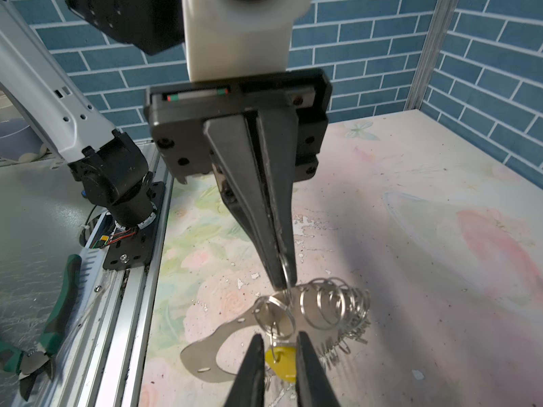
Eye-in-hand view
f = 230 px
**Work out how far the spot at [369, 370] is from the camera's viewpoint.**
About 24.9 centimetres

**Checking: how far is the spot at [238, 269] from my camera right now?**
About 35.2 centimetres

**Along the viewing direction, how far away is the spot at [149, 393]?**
About 25.2 centimetres

**Could you estimate how far the spot at [438, 244] is from the camera?**
About 36.0 centimetres

